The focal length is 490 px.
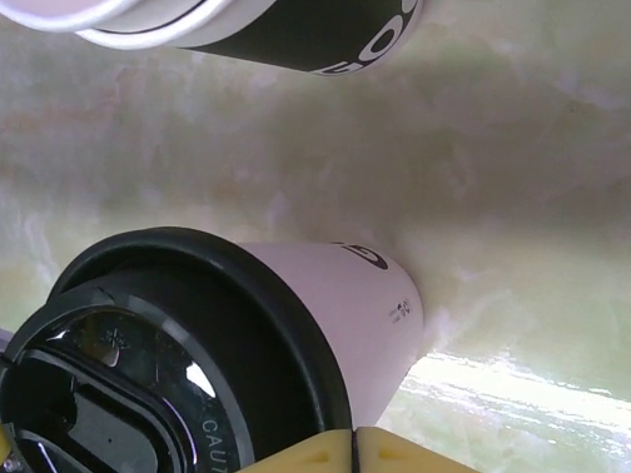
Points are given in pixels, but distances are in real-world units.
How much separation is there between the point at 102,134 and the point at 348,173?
152 mm

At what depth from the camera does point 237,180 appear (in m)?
0.236

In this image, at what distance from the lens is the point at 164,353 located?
97mm

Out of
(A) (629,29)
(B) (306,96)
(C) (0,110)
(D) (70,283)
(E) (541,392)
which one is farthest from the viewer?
(C) (0,110)

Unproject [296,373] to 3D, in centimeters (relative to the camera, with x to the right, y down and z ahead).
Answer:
(-0.4, 2.7, 9.7)

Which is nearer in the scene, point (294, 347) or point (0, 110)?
point (294, 347)

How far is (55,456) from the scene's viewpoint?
0.378ft

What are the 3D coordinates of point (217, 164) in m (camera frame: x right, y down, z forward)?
(-0.047, -0.034, 0.241)

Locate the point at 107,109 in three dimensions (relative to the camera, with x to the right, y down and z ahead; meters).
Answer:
(-0.113, -0.069, 0.274)

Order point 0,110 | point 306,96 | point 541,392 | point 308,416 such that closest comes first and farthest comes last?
point 308,416 < point 541,392 < point 306,96 < point 0,110

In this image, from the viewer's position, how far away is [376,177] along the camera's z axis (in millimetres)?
201

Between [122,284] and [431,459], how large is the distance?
6.8 centimetres

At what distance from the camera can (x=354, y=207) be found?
207 millimetres

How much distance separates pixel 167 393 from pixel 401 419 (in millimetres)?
135

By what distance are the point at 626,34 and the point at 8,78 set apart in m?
0.331

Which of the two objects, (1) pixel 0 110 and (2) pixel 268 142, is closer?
(2) pixel 268 142

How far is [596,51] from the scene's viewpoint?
15.9 cm

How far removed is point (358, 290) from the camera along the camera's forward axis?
0.461 ft

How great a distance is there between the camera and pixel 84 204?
292 millimetres

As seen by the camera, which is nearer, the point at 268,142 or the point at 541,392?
the point at 541,392

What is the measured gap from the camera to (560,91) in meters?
0.165

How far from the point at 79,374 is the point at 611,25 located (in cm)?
18.4

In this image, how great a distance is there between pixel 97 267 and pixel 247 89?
0.133m
